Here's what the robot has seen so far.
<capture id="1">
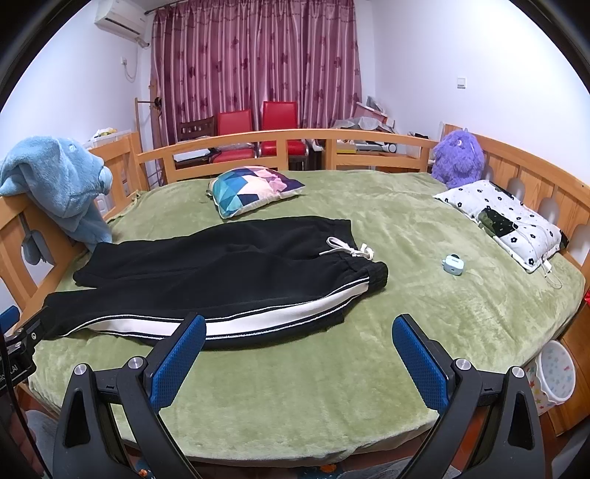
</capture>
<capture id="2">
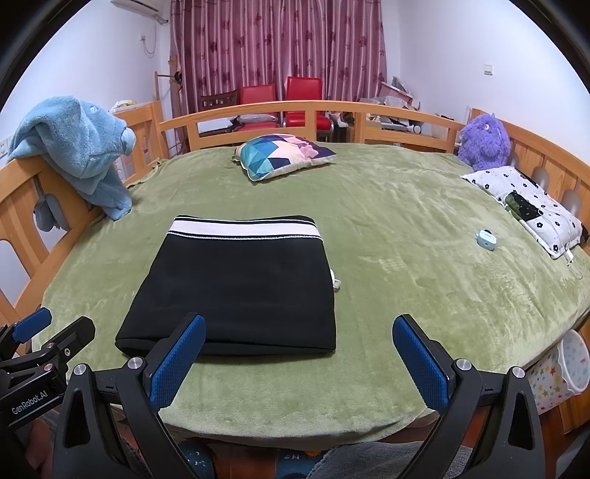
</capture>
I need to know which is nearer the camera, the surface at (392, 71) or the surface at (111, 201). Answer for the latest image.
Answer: surface at (111, 201)
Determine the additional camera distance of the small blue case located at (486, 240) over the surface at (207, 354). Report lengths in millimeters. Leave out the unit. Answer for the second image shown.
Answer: 180
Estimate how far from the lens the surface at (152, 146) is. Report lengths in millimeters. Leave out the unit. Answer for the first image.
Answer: 2115
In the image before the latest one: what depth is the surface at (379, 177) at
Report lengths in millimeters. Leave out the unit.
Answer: 1185
